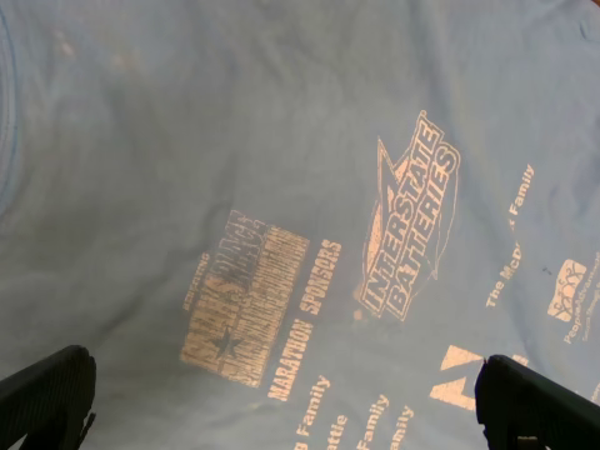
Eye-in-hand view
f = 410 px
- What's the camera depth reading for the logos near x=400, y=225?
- About 24.4 cm.
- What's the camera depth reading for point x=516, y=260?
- About 26.6 cm.
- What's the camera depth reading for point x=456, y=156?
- About 24.9 cm.
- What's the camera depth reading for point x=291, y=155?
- About 22.6 cm.
